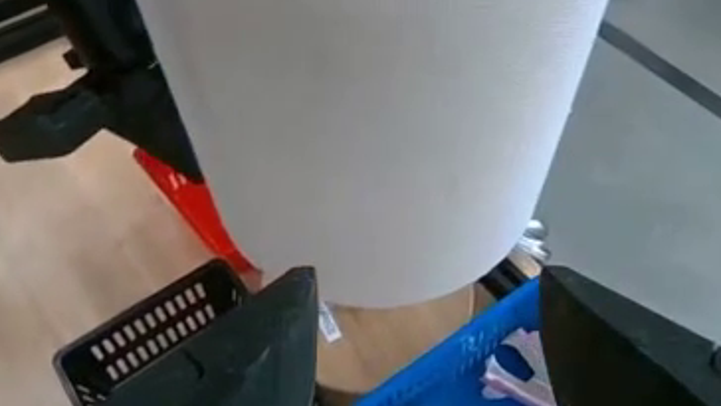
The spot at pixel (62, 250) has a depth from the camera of 47.3 cm.
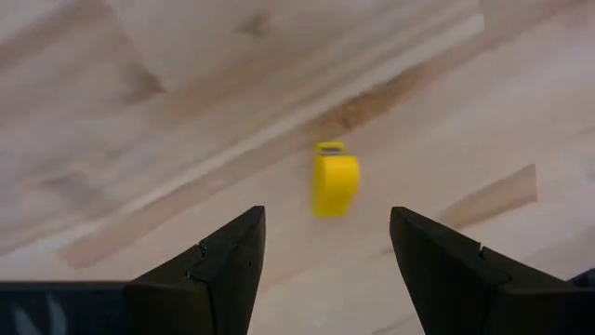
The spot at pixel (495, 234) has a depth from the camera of 22.0 cm.
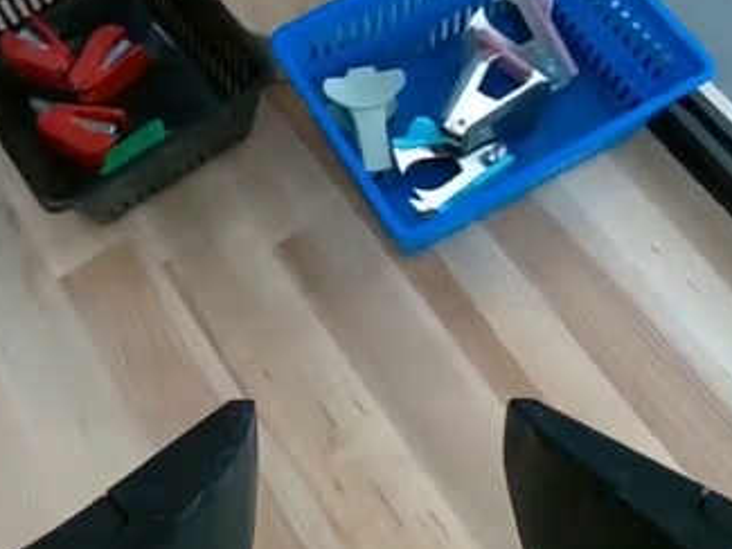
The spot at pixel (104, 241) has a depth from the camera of 34.0 cm.
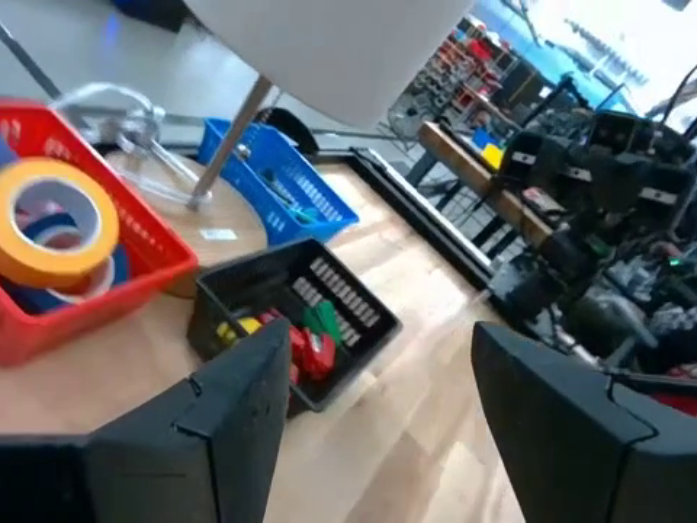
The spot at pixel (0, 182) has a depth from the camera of 22.0 cm.
